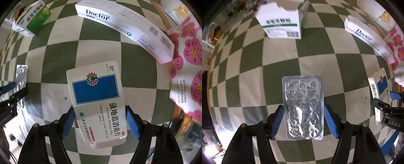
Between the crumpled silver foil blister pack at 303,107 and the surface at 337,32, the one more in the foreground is the crumpled silver foil blister pack at 303,107.
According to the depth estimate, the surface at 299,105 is 0.110 meters from the camera.
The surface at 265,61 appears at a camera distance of 0.132 meters.
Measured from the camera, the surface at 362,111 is 0.120 meters away.
